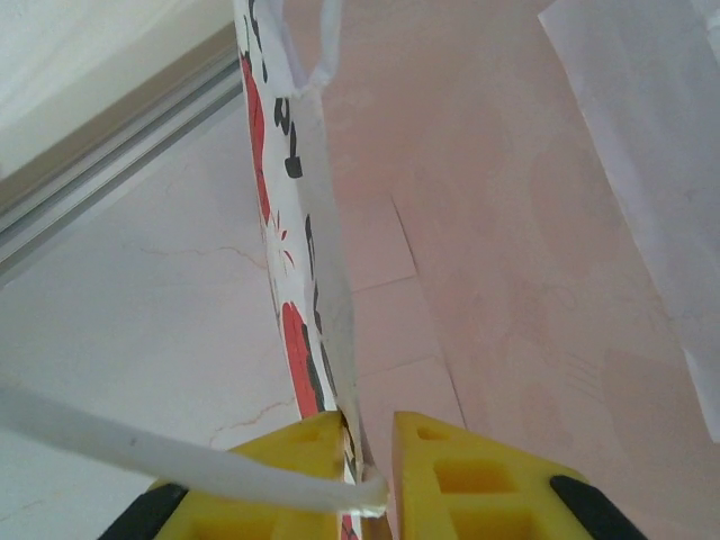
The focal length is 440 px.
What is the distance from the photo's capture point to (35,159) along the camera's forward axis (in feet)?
1.151

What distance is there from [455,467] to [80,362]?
1.032 feet

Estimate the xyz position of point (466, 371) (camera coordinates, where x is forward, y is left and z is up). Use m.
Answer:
(0.338, -0.081, -0.078)

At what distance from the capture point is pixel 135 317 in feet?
1.036

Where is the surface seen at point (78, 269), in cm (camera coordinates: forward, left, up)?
(31.8, 20.5, 0.0)

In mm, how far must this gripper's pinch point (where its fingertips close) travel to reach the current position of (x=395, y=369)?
245

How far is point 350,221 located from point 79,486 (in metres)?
0.262

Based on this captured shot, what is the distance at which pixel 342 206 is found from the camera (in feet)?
1.182

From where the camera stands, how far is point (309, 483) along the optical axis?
6.3cm

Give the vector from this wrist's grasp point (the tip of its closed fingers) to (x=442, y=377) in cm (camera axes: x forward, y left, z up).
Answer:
(24.4, -6.1, -4.8)

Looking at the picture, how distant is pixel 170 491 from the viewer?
6.1 centimetres

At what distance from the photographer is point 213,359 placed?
0.316 m

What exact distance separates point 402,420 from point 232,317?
262mm

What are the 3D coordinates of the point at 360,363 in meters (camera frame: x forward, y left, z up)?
(0.331, 0.000, -0.071)

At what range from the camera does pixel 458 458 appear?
71mm

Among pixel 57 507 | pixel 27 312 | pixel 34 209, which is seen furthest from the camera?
pixel 34 209

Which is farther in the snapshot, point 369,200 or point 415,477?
point 369,200

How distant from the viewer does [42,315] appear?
30.7 centimetres

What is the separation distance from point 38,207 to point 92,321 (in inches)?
4.09

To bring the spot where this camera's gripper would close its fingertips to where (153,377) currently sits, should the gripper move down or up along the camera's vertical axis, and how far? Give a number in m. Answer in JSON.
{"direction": "down", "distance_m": 0.041}

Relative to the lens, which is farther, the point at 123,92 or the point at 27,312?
the point at 123,92

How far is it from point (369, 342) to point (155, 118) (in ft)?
0.847

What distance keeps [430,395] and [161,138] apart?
0.297 meters

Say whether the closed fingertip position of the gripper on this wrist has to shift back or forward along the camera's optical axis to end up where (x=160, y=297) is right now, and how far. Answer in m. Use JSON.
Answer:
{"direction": "forward", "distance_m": 0.228}

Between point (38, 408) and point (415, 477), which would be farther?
point (38, 408)

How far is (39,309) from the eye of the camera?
307 mm

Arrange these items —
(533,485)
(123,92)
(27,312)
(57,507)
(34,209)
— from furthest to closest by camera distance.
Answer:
(123,92) → (34,209) → (27,312) → (57,507) → (533,485)
